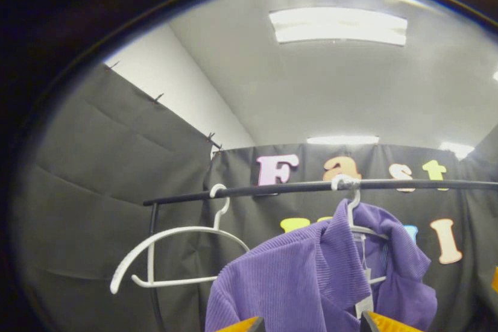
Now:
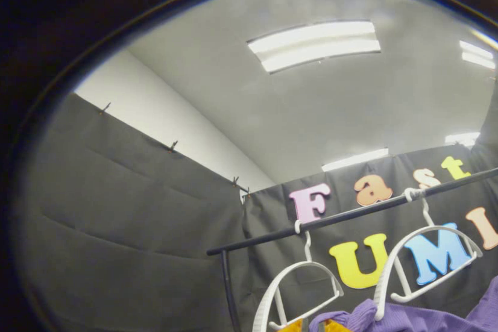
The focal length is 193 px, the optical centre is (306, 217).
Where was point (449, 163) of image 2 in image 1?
[431, 167]
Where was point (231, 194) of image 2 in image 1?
[201, 149]
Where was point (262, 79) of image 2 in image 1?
[271, 47]
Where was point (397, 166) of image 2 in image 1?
[376, 155]
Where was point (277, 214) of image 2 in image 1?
[240, 176]
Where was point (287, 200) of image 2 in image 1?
[253, 164]
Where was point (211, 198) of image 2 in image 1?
[180, 151]
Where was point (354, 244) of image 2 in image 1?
[306, 221]
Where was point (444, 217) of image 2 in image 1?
[407, 218]
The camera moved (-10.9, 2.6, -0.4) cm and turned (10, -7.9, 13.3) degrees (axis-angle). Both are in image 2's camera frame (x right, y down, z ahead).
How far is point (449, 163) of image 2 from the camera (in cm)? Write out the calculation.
Same point in image 1: (431, 167)
Lens distortion: too large to triangulate
Depth by eye ≈ 94.6 cm
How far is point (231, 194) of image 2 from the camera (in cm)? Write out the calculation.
Same point in image 1: (201, 149)
Lens distortion: too large to triangulate
Depth by eye ≈ 134.4 cm
